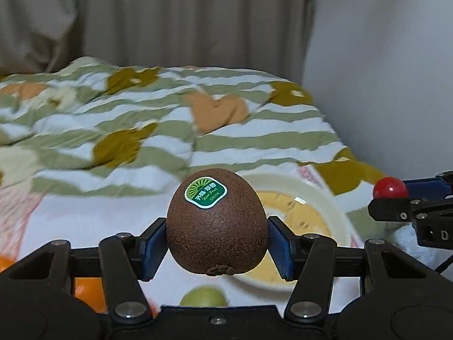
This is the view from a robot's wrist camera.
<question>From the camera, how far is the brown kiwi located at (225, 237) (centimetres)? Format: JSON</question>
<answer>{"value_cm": 12.7}</answer>
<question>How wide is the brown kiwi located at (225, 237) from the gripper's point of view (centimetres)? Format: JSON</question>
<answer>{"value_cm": 4.7}</answer>
